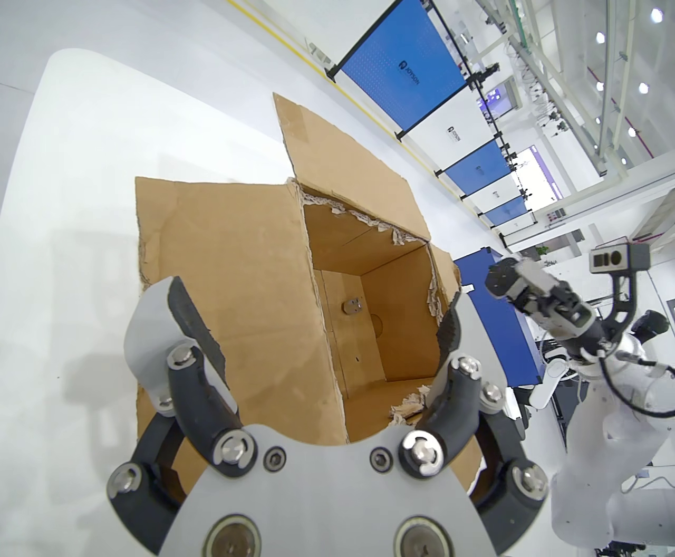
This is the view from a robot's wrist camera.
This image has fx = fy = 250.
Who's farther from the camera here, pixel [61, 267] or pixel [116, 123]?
pixel [116, 123]
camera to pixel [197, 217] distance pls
16.9 cm
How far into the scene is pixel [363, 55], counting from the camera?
256.2 cm
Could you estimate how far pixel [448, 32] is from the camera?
232.9 cm
